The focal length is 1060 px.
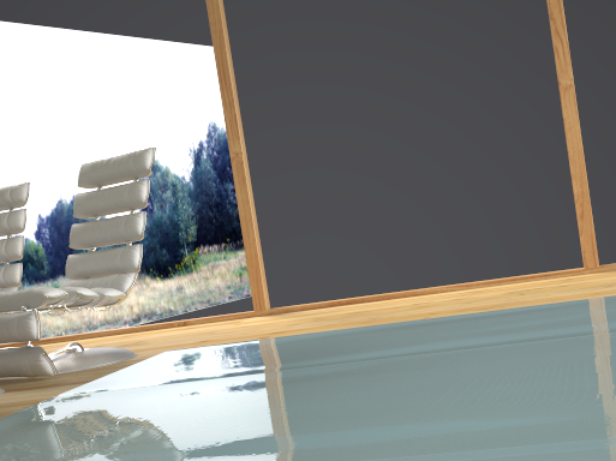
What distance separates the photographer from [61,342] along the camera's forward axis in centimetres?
648

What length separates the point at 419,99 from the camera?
5.91 m

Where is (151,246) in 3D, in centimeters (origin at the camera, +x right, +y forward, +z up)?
(-93, 636, -10)

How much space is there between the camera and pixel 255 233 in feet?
20.3

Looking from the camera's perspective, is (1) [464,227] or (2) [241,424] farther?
(1) [464,227]

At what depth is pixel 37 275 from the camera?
6567 millimetres

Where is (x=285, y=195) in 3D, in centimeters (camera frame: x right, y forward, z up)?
(-13, 614, 20)

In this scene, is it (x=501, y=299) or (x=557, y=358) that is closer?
(x=557, y=358)

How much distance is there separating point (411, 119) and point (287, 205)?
2.83 ft

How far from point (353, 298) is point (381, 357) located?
7.84ft

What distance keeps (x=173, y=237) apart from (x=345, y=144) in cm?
117

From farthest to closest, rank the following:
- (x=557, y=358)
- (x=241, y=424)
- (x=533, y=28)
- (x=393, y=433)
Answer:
1. (x=533, y=28)
2. (x=557, y=358)
3. (x=241, y=424)
4. (x=393, y=433)

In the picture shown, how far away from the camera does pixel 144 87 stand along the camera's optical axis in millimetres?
6325

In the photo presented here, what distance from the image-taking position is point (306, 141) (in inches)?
240

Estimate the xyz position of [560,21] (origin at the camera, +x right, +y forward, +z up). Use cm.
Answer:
(133, 568, 111)

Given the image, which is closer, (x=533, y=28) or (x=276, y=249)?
(x=533, y=28)

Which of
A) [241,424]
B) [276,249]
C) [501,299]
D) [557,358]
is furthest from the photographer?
[276,249]

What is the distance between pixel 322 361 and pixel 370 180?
2367mm

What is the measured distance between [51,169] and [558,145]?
3.01 metres

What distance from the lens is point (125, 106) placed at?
6.36 metres

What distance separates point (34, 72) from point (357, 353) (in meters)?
3.51

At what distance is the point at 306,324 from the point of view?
17.2 feet

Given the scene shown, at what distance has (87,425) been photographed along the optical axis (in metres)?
3.15
